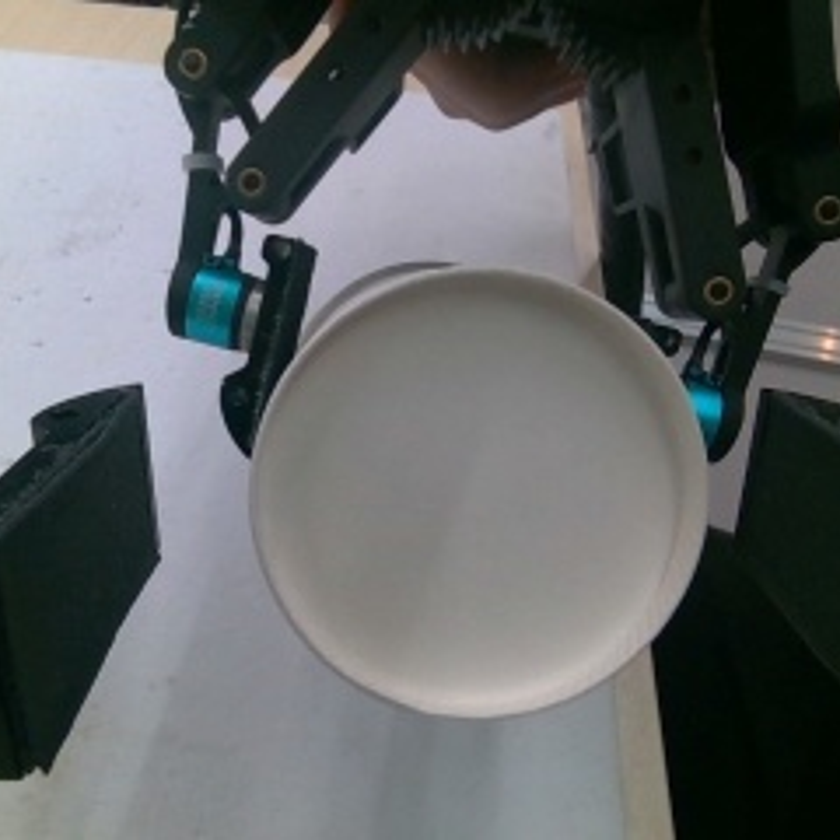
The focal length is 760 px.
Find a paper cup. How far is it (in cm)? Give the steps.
Location: (477, 481)
Edges: (253, 491), (705, 491)
Size in pixels = 705 - 253 = 452 px
Real size ≈ 4.9 cm
Depth = focal length · real size / size in pixels = 760 · 4.9 / 452 = 8.2 cm
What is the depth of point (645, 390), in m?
0.082
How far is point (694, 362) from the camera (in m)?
0.141
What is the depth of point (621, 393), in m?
0.082
